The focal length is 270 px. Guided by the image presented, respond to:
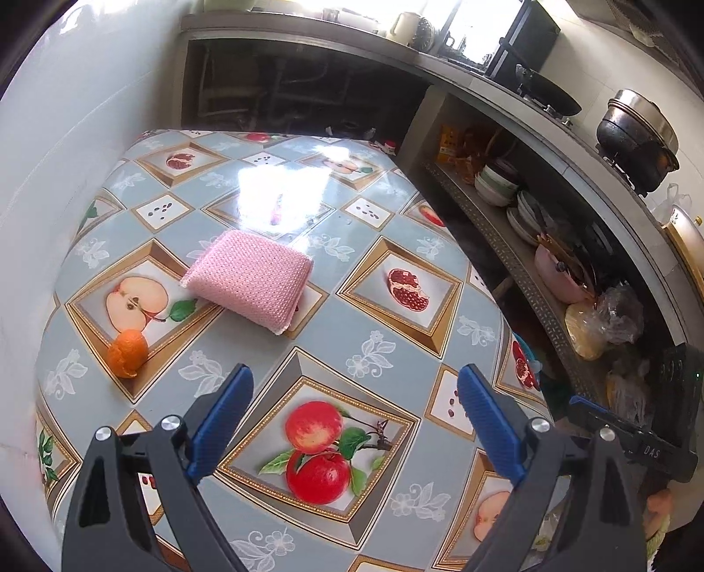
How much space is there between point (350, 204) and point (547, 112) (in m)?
0.700

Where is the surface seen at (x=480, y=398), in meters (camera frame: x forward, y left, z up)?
(0.087, -0.047, -0.038)

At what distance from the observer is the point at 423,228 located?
0.393m

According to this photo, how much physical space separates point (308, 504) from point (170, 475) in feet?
0.482

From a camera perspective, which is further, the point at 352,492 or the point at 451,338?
the point at 451,338

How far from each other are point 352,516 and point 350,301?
0.649 ft

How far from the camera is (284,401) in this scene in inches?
7.58

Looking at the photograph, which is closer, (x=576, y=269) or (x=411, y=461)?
(x=411, y=461)

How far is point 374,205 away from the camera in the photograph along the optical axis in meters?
0.395

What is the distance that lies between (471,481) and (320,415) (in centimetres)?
15.7

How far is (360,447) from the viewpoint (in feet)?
0.618

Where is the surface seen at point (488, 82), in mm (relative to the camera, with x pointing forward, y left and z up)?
(534, -404, 635)

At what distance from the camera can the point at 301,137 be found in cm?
48.9

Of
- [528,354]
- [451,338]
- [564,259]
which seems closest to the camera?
[451,338]

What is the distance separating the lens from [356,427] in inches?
7.80

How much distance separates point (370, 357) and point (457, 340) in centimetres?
11.1

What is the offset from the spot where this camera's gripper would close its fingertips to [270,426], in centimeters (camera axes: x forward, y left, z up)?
(4.6, 6.0, -6.1)

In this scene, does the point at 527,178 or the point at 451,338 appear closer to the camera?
the point at 451,338

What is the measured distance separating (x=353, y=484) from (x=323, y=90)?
55.71 inches

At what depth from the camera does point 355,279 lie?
0.291 m

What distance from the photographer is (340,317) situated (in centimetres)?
25.6

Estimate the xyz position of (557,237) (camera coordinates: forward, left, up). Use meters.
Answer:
(0.713, -0.699, 0.201)

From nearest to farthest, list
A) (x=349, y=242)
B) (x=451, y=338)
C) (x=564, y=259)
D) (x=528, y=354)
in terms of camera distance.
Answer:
(x=451, y=338) < (x=349, y=242) < (x=564, y=259) < (x=528, y=354)

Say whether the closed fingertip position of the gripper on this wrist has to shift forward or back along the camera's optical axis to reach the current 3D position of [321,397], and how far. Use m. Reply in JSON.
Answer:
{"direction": "forward", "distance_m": 0.075}

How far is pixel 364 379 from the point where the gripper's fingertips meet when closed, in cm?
10.3

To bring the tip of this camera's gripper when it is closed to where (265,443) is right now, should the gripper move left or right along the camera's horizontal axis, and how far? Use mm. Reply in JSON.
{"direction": "left", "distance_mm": 62}

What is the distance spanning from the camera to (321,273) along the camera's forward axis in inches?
11.05
